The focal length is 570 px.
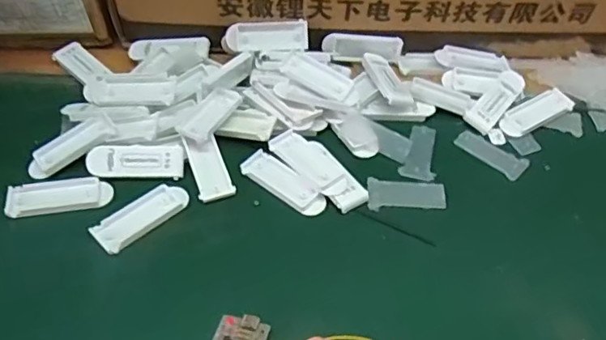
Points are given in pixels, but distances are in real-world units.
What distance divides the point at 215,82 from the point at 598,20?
28.1 centimetres

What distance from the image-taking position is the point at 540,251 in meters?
0.337

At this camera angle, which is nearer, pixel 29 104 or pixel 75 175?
pixel 75 175

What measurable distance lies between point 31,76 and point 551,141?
0.367 m

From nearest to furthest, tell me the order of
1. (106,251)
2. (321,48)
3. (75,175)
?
1. (106,251)
2. (75,175)
3. (321,48)

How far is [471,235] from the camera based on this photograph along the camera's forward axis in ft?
1.111

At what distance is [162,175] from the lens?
0.351 meters

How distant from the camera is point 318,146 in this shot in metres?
0.368

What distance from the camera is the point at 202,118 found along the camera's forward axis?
1.207 ft

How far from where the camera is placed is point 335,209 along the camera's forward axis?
0.346 metres

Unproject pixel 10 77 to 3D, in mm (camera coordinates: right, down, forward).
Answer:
(-206, -65, 402)

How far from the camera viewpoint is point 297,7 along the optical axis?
39.9cm

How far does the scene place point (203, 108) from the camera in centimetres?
37.7

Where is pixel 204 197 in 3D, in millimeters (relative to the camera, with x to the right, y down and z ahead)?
(-59, 17, 344)

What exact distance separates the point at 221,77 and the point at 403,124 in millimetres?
131

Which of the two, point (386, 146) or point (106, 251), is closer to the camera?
point (106, 251)

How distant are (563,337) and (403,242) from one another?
97 millimetres

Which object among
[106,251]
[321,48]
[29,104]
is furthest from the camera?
[321,48]

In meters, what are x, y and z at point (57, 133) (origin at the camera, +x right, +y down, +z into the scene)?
(-0.158, -0.023, 0.368)

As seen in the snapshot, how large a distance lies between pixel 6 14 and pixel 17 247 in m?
0.172

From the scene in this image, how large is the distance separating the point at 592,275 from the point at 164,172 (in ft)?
0.851

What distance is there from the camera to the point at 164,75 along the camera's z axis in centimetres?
38.7
